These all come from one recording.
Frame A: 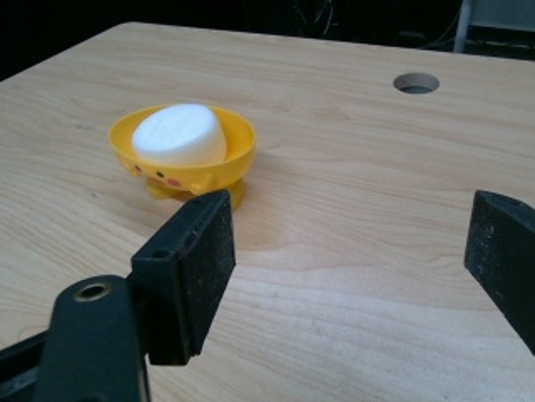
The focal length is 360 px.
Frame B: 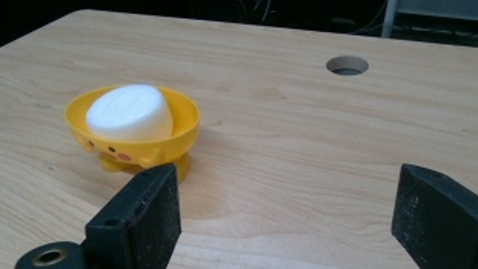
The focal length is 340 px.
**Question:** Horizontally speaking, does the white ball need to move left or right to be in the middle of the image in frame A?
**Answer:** right

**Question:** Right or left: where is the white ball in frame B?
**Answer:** left

